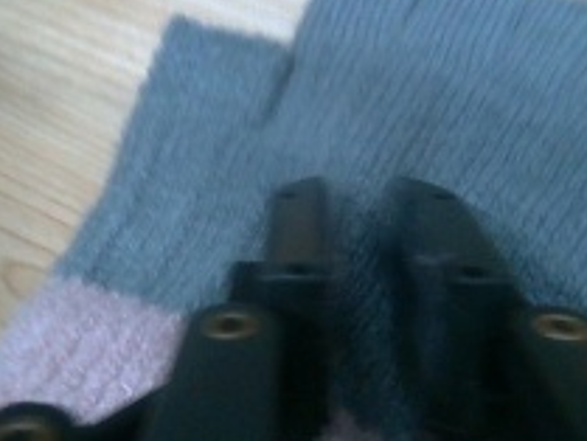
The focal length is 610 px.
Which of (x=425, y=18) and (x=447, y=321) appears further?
(x=425, y=18)

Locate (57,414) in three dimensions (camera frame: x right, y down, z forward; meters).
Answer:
(-0.023, 0.019, 0.061)

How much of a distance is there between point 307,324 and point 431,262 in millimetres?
18

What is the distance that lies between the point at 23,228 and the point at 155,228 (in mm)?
52

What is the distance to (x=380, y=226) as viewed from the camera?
10.6cm

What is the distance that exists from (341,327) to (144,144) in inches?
2.24

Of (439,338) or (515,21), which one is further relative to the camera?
(515,21)

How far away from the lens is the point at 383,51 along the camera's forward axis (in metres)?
0.126

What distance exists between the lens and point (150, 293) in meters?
0.112

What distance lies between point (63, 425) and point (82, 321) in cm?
5.8

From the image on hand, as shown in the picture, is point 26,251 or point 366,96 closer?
point 366,96

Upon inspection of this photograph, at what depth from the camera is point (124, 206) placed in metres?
0.120

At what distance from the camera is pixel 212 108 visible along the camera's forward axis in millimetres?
125

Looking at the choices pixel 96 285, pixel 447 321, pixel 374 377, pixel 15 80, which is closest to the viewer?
pixel 447 321

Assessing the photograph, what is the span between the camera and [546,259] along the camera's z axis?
97mm

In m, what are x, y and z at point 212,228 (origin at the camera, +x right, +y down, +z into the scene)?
(-0.015, 0.001, 0.112)

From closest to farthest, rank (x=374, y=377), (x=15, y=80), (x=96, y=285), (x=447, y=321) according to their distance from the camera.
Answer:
(x=447, y=321) → (x=374, y=377) → (x=96, y=285) → (x=15, y=80)

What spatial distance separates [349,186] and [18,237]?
86mm

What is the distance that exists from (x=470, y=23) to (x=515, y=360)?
0.255 feet

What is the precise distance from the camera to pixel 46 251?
14.6 centimetres

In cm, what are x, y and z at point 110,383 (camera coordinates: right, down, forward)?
(-3.1, 2.7, 10.4)

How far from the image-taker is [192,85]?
12.9 cm

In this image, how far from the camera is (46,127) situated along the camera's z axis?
6.29 inches
